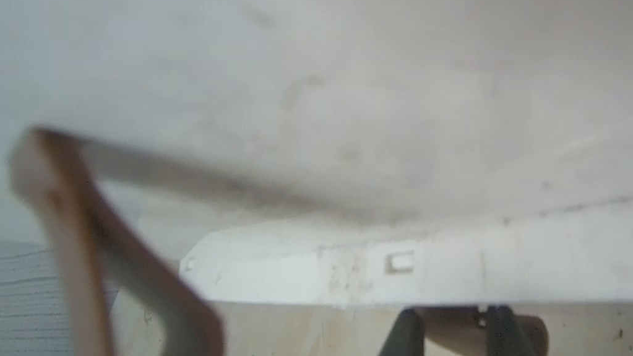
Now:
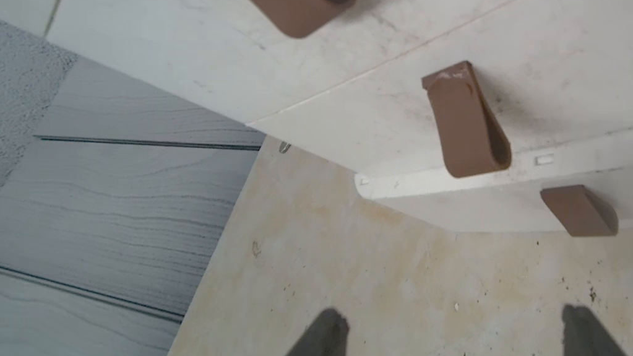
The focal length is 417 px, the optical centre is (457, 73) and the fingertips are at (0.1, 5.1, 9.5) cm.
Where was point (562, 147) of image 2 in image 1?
[429, 240]
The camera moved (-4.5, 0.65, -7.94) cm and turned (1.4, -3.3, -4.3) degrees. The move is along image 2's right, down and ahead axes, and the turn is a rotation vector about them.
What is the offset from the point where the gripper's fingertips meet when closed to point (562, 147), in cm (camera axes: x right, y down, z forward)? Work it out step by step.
In image 1: (429, 240)
Lens distortion: small
With the camera's turn undone = (429, 240) rotated by (-1.4, 3.3, 4.3) degrees = (440, 250)
Shift in x = 440 − 562 = -122 px
Pixels from centre = 440 − 457 = -17 px
Depth = (focal length × move right − pixels from centre × move ahead) / shift = (417 × (-4.5) − (-17) × (-7.94)) / (-122) = (-1876.5 − 134.98) / (-122) = -2011.48 / (-122) = 16.5 cm
Right of the camera = (x − centre x) × depth / focal length = (562 − 457) × 16.5 / 417 = 4.2 cm
Down from the camera = (y − centre y) × depth / focal length = (147 − 73) × 16.5 / 417 = 2.9 cm
Offset = (right, down, depth) − fingertips = (4.2, 2.9, 16.5) − (0.1, 5.1, 9.5) = (4.1, -2.2, 7.0) cm
Between the fingers? no
